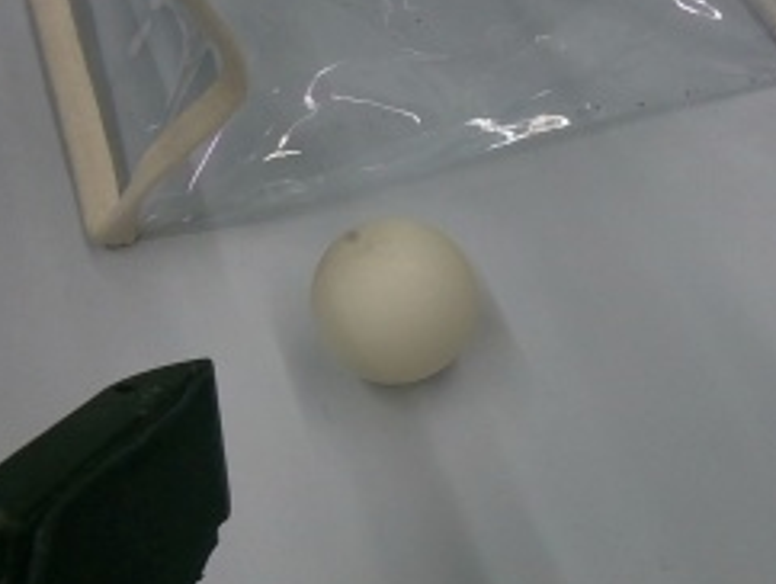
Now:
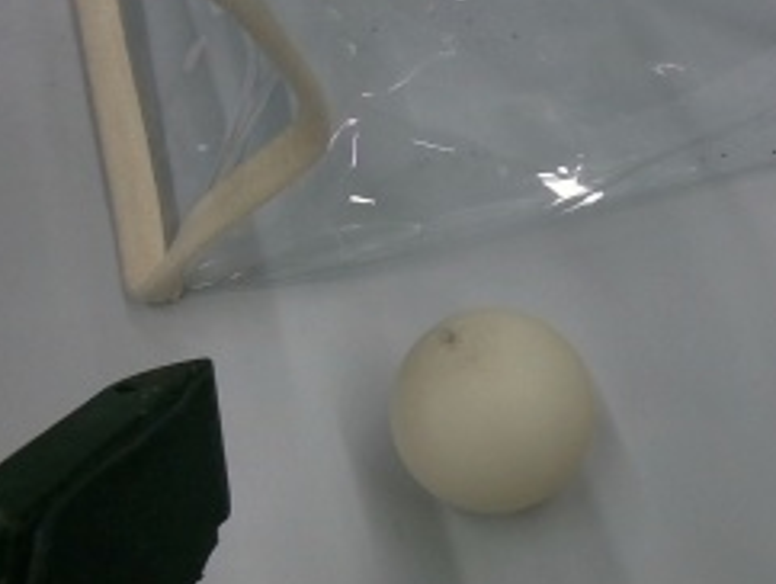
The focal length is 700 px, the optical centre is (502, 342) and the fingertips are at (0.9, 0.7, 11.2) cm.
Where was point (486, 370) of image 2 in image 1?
[380, 254]
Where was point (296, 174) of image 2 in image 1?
[224, 117]
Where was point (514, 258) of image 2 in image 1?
[420, 194]
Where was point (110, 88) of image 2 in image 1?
[65, 71]
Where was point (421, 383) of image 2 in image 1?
[330, 272]
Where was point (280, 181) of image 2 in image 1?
[211, 123]
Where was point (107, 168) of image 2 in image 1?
[66, 138]
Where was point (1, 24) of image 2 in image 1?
out of view
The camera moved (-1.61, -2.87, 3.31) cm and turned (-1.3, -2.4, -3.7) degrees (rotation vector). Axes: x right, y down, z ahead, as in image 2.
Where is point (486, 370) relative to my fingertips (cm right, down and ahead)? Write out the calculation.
Same point in image 1: (380, 254)
Lens distortion: small
With the camera's turn undone = (380, 254) rotated by (1.3, 2.4, 3.7) degrees = (416, 232)
Disparity in y = 232 - 370 = -138 px
Pixels from centre = 232 - 342 = -110 px
Depth = (focal length × move down - pixels from centre × move ahead) / disparity = (700 × (-2.87) - (-110) × 3.31) / (-138) = (-2009 - (-364.1)) / (-138) = -1644.9 / (-138) = 11.9 cm
Right of the camera = (x - centre x) × depth / focal length = (486 - 502) × 11.9 / 700 = -0.3 cm
Down from the camera = (y - centre y) × depth / focal length = (370 - 342) × 11.9 / 700 = 0.5 cm
Offset = (right, down, depth) - fingertips = (-0.3, 0.5, 11.9) - (0.9, 0.7, 11.2) = (-1.2, -0.2, 0.7) cm
Between the fingers? maybe
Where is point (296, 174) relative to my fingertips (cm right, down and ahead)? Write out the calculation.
Same point in image 1: (224, 117)
Lens distortion: small
With the camera's turn undone = (224, 117) rotated by (1.3, 2.4, 3.7) degrees = (271, 86)
Disparity in y = 86 - 174 = -88 px
Pixels from centre = 86 - 342 = -256 px
Depth = (focal length × move down - pixels from centre × move ahead) / disparity = (700 × (-2.87) - (-256) × 3.31) / (-88) = (-2009 - (-847.36)) / (-88) = -1161.64 / (-88) = 13.2 cm
Right of the camera = (x - centre x) × depth / focal length = (296 - 502) × 13.2 / 700 = -3.9 cm
Down from the camera = (y - centre y) × depth / focal length = (174 - 342) × 13.2 / 700 = -3.2 cm
Offset = (right, down, depth) - fingertips = (-3.9, -3.2, 13.2) - (0.9, 0.7, 11.2) = (-4.8, -3.9, 2.0) cm
Between the fingers? no
